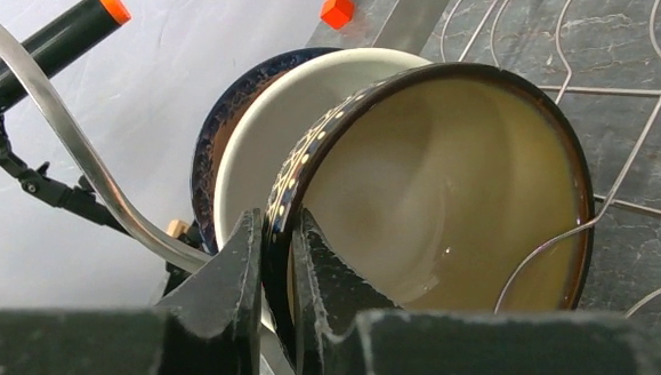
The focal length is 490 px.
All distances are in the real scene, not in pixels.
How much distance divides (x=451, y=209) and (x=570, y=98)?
124 mm

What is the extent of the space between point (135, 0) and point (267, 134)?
48.8cm

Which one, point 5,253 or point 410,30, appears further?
point 5,253

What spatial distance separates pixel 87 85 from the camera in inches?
22.40

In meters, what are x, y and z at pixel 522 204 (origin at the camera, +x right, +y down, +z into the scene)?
(0.065, 0.005, 0.176)

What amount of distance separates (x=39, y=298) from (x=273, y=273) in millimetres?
623

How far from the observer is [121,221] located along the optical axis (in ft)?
0.792

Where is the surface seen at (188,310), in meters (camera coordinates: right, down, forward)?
(-0.021, 0.018, 0.074)

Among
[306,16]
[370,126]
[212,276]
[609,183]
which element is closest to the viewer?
[212,276]

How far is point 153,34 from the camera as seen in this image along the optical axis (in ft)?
1.920

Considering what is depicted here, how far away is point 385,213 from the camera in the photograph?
17.8 centimetres

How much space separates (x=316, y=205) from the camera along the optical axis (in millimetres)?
166

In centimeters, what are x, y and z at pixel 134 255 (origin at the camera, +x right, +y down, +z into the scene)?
(-26.7, 9.2, 65.4)

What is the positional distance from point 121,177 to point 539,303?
0.560 meters

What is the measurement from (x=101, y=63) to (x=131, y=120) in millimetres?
79

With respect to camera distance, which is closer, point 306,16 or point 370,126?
point 370,126

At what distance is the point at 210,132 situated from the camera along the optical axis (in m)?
0.205

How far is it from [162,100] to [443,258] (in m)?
0.517

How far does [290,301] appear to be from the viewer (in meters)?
0.129

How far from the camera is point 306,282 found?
9.0 centimetres

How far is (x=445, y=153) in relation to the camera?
17.2 centimetres

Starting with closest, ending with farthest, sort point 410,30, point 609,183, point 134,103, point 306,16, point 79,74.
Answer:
point 609,183
point 410,30
point 79,74
point 134,103
point 306,16
